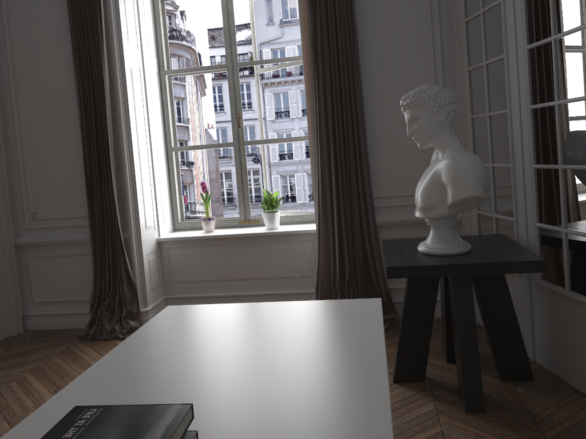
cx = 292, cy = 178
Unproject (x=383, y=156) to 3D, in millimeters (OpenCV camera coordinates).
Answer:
(703, -167, 3918)

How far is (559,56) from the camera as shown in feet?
8.45

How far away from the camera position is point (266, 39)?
24.8 feet

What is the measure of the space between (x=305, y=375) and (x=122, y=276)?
10.2 feet

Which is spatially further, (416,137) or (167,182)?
(167,182)

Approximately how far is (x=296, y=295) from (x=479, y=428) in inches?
88.1

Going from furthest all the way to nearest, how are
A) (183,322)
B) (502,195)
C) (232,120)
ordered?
(232,120) > (502,195) > (183,322)

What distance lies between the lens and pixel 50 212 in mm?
4360

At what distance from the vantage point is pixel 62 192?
14.2 ft

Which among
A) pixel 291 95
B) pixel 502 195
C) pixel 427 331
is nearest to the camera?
pixel 427 331

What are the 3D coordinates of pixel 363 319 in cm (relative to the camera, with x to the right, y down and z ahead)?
(25, 50, 179)

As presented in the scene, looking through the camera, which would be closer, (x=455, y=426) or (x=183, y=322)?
(x=183, y=322)

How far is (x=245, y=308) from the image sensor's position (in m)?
2.03

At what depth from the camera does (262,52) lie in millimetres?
7569

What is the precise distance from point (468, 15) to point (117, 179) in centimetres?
301

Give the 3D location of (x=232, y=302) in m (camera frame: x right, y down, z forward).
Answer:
(-0.54, 1.10, 4.52)

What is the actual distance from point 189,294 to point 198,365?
3201mm

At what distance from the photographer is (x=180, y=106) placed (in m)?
7.61

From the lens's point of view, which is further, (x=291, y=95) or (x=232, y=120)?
(x=291, y=95)

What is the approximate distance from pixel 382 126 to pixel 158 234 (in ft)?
7.30

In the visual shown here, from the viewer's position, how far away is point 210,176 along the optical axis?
768 centimetres

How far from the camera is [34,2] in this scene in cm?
426

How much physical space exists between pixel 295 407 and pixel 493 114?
101 inches
